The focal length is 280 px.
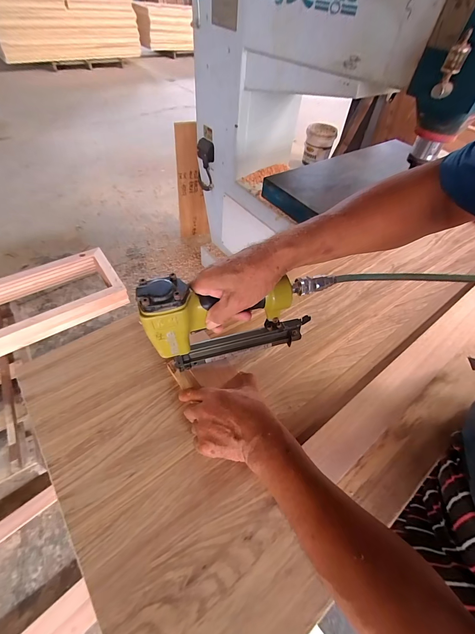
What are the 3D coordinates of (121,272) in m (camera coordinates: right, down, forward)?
(-0.746, -0.289, 1.807)

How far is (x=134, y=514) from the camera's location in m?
0.349

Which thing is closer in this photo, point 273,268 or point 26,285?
point 273,268

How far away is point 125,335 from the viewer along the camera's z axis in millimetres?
503

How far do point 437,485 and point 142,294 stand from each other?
1.735 feet

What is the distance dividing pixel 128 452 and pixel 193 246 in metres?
1.764

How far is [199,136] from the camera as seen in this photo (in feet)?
4.926

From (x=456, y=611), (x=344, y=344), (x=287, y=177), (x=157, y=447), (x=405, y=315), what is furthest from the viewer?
(x=287, y=177)

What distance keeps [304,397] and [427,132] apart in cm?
87.9

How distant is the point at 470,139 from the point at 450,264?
0.421 metres

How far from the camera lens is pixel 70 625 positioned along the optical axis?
85.5cm

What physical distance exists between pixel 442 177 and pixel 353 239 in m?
0.117

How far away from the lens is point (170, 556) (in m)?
0.329

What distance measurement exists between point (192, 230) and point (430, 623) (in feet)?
6.861

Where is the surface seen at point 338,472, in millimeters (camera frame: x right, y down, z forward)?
(136, 210, 378)

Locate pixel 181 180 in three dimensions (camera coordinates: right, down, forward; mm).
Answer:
(-340, -828, 1697)

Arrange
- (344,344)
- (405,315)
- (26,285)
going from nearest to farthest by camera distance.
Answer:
(344,344)
(405,315)
(26,285)

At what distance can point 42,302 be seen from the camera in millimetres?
1607

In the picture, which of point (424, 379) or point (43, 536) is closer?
point (424, 379)

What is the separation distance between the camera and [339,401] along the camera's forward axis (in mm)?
461

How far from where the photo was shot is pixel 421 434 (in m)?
0.435

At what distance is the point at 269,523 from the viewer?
0.353m

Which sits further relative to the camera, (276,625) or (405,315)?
(405,315)
